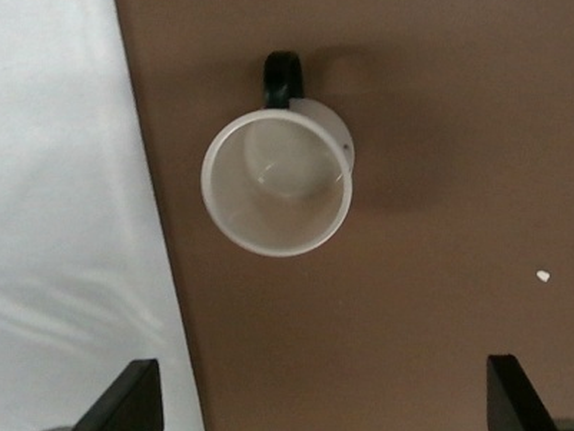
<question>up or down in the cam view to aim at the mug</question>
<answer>up</answer>
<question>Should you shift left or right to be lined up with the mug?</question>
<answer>left</answer>
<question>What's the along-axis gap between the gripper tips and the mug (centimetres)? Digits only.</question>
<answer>27.2</answer>
